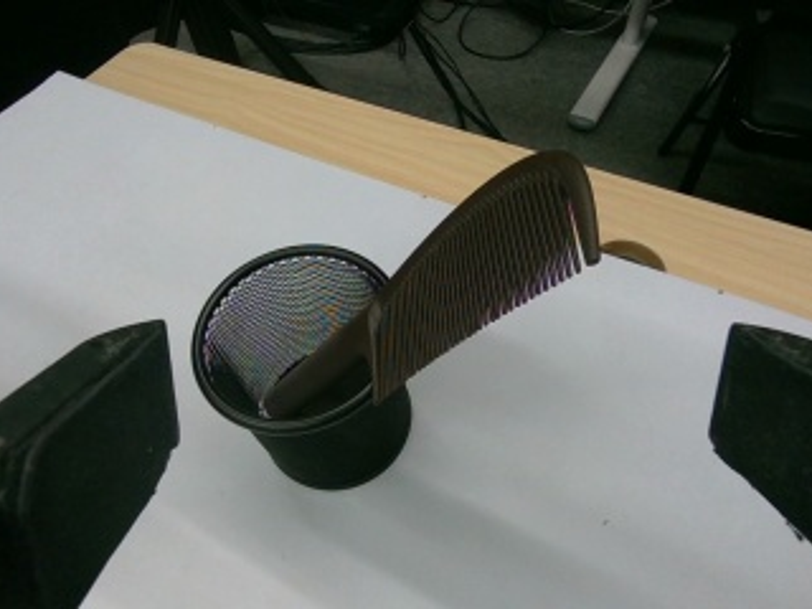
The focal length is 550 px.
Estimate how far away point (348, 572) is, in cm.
26.6
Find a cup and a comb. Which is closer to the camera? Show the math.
Cup: pixel (293, 295), depth ≈ 27.7 cm
Comb: pixel (496, 255), depth ≈ 16.5 cm
Compare the depths: 16.5 < 27.7
Closer to the camera: comb
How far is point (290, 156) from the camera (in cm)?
43.6
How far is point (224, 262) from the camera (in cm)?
38.0
